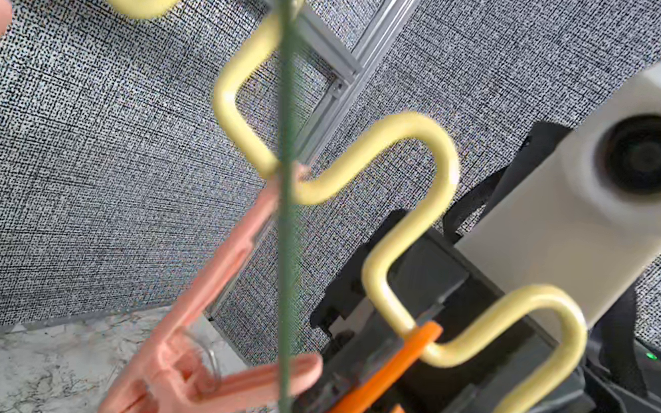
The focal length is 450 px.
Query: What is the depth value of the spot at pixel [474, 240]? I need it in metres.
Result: 0.182 metres
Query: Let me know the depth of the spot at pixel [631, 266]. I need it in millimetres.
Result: 145 millimetres
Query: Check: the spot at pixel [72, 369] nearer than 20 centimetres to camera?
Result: no
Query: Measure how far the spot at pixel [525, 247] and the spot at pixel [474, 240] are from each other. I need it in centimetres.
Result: 2.1 centimetres
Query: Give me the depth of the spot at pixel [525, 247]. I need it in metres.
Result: 0.165 metres
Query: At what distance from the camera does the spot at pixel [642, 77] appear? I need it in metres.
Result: 0.127 metres
